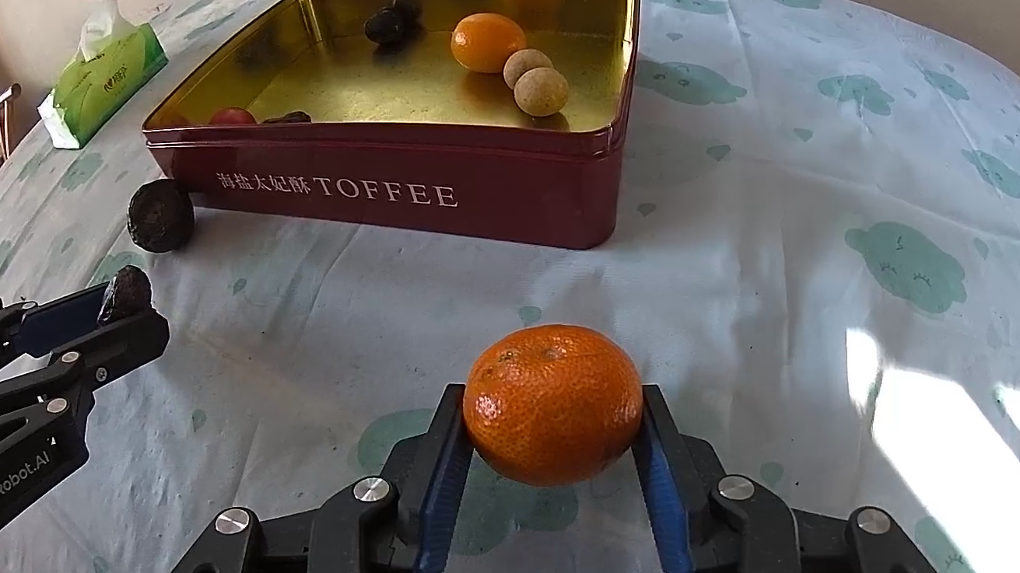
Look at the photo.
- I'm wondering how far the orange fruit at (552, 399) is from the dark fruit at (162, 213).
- around 20.6 cm
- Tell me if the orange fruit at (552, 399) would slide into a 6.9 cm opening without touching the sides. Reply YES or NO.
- YES
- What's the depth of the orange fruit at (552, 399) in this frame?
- around 9.5 cm
